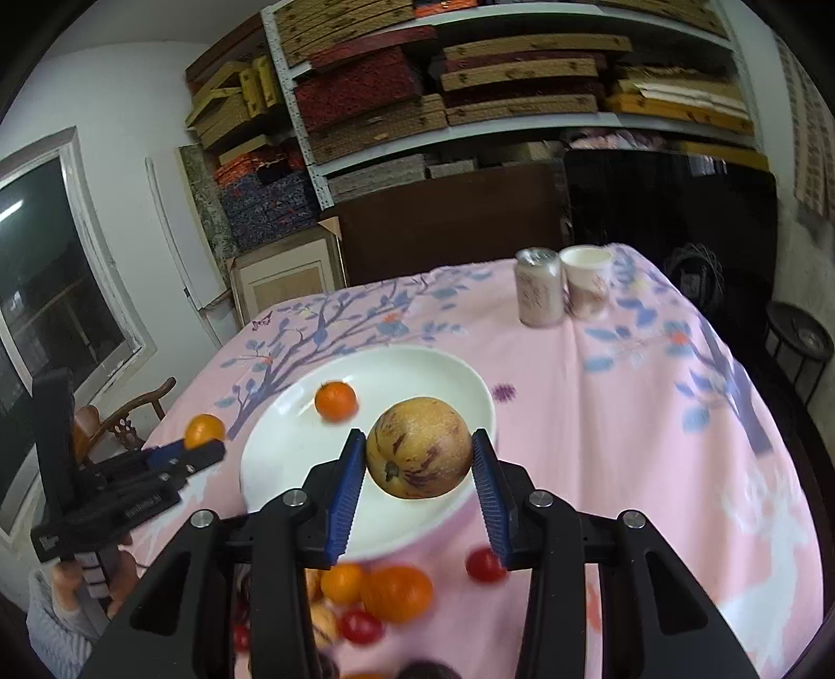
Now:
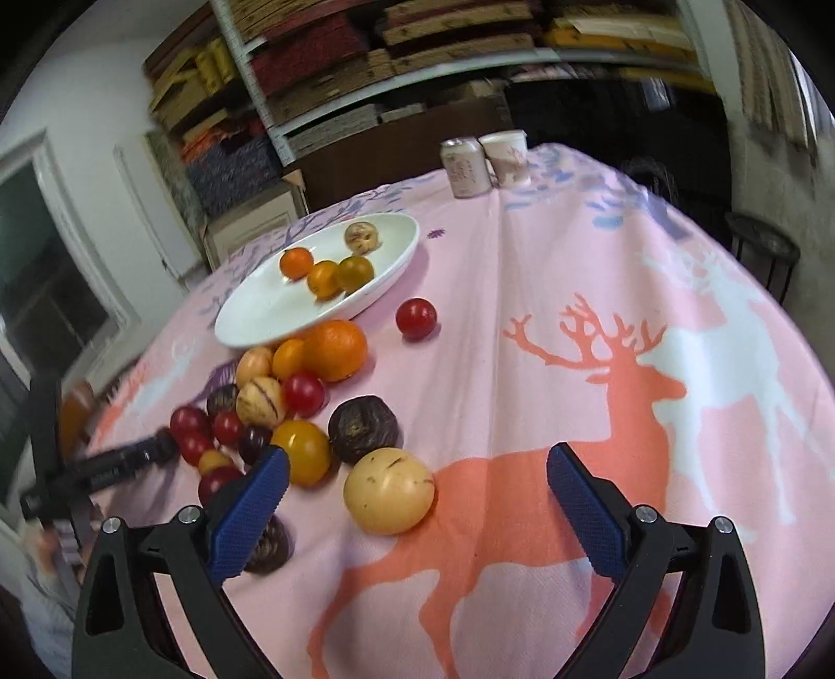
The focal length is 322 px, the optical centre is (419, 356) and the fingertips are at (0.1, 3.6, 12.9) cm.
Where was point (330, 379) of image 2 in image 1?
[390, 619]
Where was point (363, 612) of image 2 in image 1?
out of view
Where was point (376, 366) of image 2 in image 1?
[440, 606]
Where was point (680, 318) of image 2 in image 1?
[733, 578]
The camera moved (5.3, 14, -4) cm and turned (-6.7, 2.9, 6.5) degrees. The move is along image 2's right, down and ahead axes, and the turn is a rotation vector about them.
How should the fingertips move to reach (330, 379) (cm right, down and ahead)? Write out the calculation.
Same point in image 1: (390, 619)
Lens distortion: too large to triangulate
Depth ≈ 21.7 cm
Right of the camera ≈ -6.2 cm
Down from the camera ≈ 1.6 cm
From the fingertips = (right, down, depth) − fingertips = (-6.2, 1.6, 21.7) − (0.1, 3.6, 12.9) = (-6.3, -2.0, 8.8) cm
Would closing now pinch that exact spot? no
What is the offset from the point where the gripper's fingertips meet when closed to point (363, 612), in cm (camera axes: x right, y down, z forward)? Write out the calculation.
Same point in image 1: out of view, so can't triangulate
Depth ≈ 11.1 cm
Right of the camera ≈ -2.6 cm
Down from the camera ≈ 11.7 cm
From the fingertips = (right, down, depth) − fingertips = (-2.6, 11.7, 11.1) − (0.1, 3.6, 12.9) = (-2.7, 8.1, -1.8) cm
Would closing now pinch that exact spot? no
